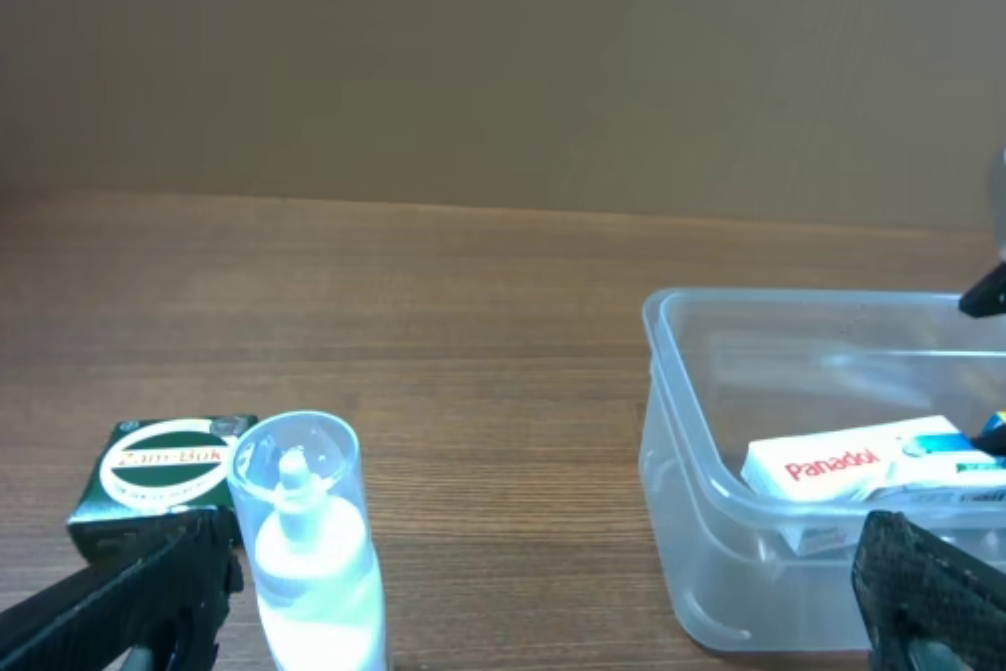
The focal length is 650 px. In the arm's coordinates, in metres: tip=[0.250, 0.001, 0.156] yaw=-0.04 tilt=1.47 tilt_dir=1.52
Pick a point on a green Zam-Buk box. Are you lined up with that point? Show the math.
Green Zam-Buk box: pixel (158, 478)
Spot straight below the gripper: below the picture
Error right in the picture ≈ -0.159 m
Error up in the picture ≈ 0.136 m
Picture right, in the arm's axes = (cos(yaw), sin(yaw)) = (cos(-0.04), sin(-0.04)) = (0.999, -0.040)
Picture up, in the arm's axes = (-sin(yaw), cos(yaw)) = (0.040, 0.999)
Move = error right × picture right + error up × picture up = -0.159 × (0.999, -0.040) + 0.136 × (0.040, 0.999) = (-0.153, 0.142) m
Target = tip + move = (0.250, 0.001) + (-0.153, 0.142) = (0.097, 0.143) m
Length of the move = √((-0.153)² + 0.142²) = 0.209 m
Lined up (within 0.02 m)? 0.209 ≥ 0.02, so no
